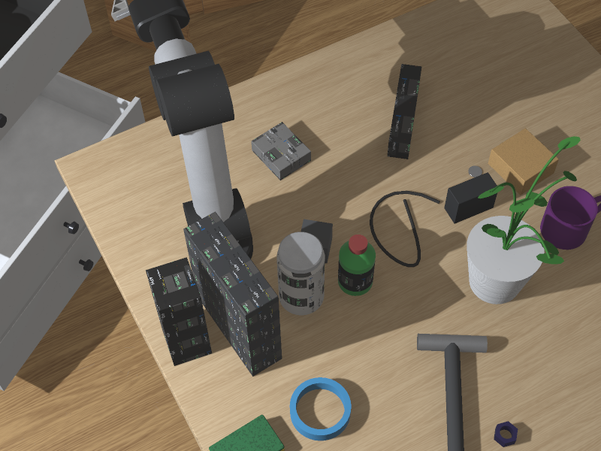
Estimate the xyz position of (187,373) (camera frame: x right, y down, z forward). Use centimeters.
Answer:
(-18.1, 23.8, 161.4)

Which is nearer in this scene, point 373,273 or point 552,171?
point 373,273

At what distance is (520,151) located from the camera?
1.789 meters

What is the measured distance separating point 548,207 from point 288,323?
1.568 feet

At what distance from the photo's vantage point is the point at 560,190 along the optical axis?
5.612 ft

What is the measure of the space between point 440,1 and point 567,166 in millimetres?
457

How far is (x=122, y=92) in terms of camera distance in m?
2.843

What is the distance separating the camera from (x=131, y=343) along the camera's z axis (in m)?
2.426

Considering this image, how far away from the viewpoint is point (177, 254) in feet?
5.685

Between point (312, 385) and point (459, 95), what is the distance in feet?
2.177

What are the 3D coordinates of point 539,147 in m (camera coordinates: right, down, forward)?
(0.426, -0.138, 1.793)

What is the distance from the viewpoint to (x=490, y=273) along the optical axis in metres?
1.581

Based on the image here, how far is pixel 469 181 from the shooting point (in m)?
1.731

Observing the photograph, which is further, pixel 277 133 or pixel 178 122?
pixel 277 133

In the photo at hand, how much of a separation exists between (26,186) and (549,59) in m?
1.175

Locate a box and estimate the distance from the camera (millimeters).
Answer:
(404, 111), 1835 millimeters

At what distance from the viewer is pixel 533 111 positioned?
1892mm

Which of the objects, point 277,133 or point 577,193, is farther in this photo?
point 277,133
